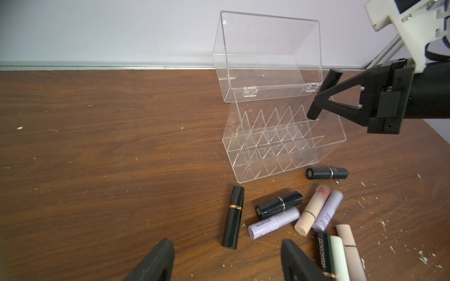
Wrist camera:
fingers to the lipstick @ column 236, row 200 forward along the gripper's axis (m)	0.11
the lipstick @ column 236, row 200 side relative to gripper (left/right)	right
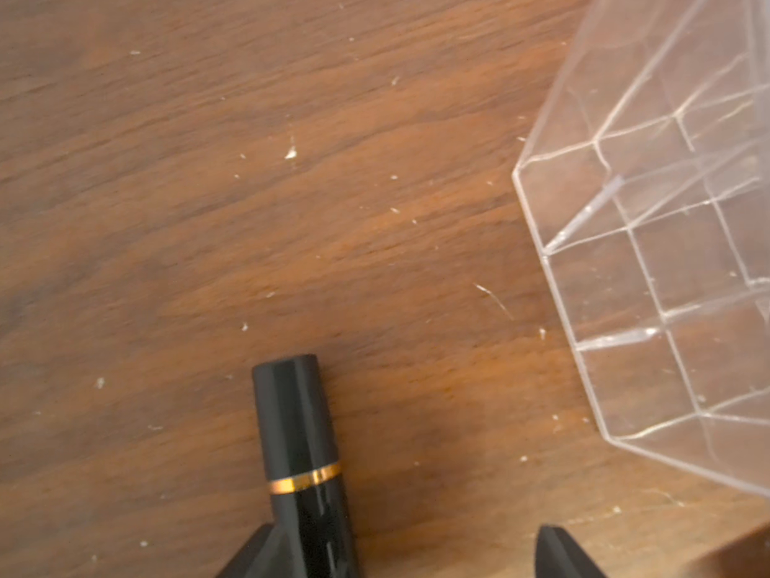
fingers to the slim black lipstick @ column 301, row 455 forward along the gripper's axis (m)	0.02
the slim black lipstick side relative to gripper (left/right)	left
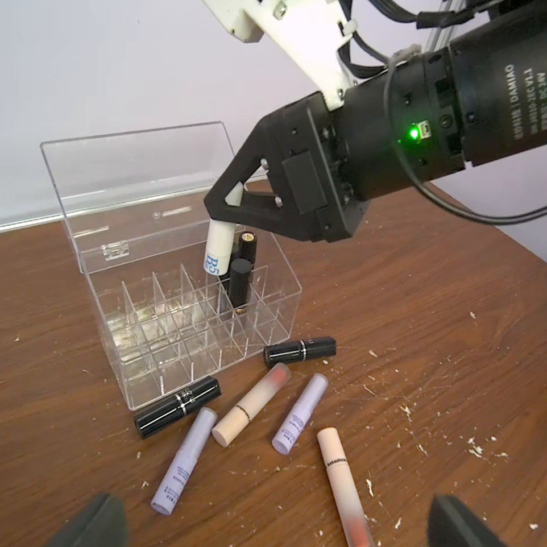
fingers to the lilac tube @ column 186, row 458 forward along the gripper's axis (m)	0.15
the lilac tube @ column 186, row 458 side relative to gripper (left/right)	left
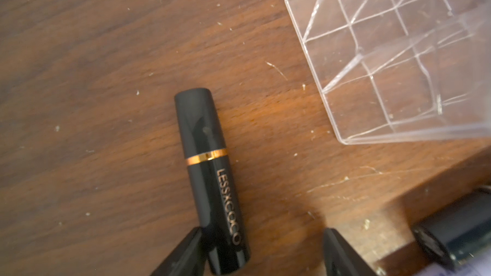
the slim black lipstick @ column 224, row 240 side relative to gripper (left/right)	left
